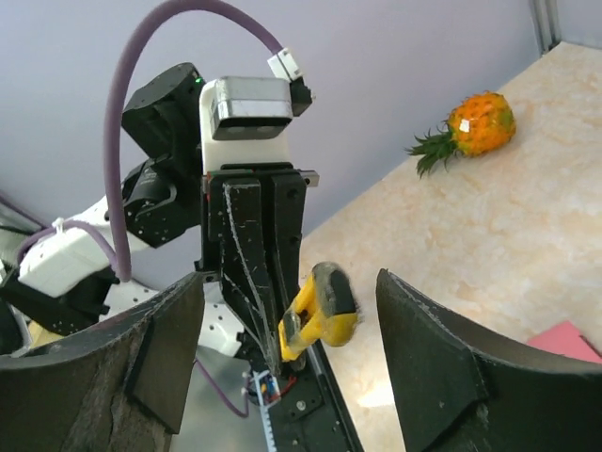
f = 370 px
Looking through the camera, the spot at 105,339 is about 0.082 metres away.
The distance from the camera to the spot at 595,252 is 0.475 metres.
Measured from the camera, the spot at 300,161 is 0.784 metres away.
